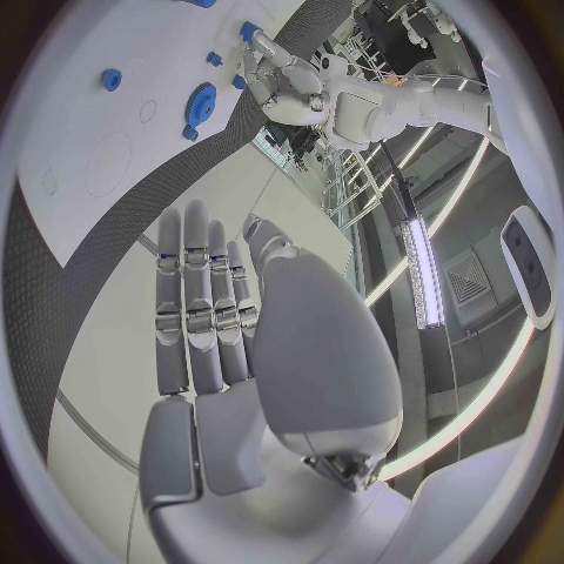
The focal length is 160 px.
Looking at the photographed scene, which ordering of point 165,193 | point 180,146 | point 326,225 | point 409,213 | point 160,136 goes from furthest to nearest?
1. point 326,225
2. point 409,213
3. point 165,193
4. point 180,146
5. point 160,136

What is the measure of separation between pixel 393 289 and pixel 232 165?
106.39 inches

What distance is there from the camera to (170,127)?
154mm

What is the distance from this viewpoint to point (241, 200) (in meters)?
1.176

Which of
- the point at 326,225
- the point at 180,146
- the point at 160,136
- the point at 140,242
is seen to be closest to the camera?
the point at 160,136

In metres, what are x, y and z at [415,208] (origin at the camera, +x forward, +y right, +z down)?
(0.514, 0.611, -0.260)

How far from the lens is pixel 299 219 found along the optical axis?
1.375 metres

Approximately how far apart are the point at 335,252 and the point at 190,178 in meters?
1.416

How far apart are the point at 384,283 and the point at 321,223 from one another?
87.1 centimetres

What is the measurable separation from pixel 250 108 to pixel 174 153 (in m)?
0.299

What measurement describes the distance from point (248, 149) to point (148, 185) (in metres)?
1.189

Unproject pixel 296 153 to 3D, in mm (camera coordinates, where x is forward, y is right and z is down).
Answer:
(1816, 258, -1351)

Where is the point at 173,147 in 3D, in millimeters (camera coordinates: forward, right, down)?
(193, -171, -178)

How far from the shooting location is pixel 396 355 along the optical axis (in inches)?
70.30

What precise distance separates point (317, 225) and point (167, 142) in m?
1.391

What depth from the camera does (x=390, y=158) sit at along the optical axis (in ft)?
1.763

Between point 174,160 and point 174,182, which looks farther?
point 174,182

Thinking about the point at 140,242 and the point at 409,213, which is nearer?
the point at 409,213

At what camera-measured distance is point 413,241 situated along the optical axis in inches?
20.17

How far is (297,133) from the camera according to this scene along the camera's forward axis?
170.3cm

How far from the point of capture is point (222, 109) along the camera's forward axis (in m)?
0.246

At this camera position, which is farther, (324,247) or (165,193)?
(324,247)

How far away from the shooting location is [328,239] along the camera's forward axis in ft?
4.823
